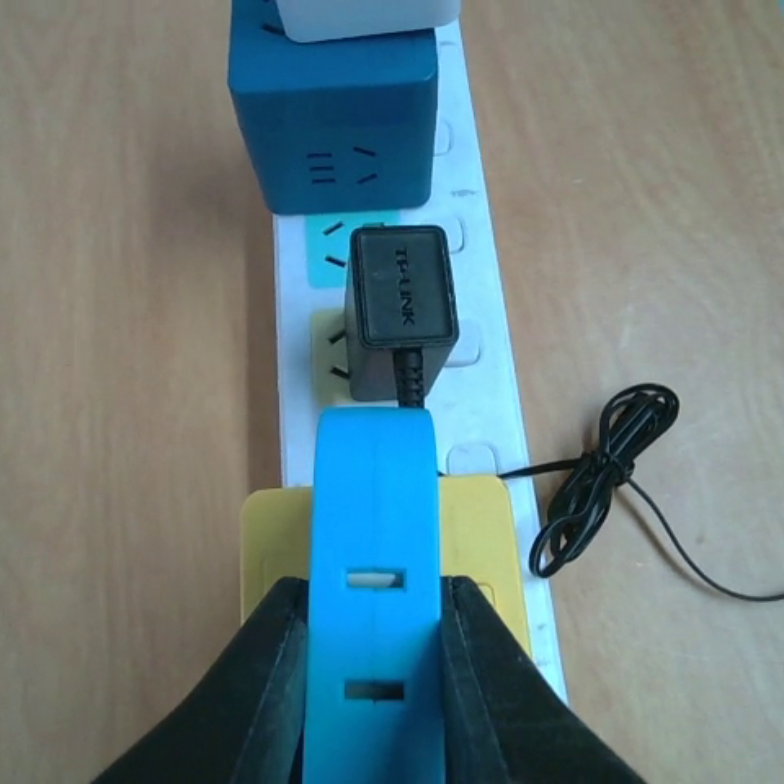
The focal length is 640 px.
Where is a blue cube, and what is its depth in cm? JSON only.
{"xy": [335, 115], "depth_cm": 17.9}
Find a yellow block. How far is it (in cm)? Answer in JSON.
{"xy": [481, 547], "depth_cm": 12.8}
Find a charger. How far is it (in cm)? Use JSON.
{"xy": [400, 306], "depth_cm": 16.2}
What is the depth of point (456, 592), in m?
0.087
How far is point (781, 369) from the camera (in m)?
0.236
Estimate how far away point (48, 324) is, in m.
0.255
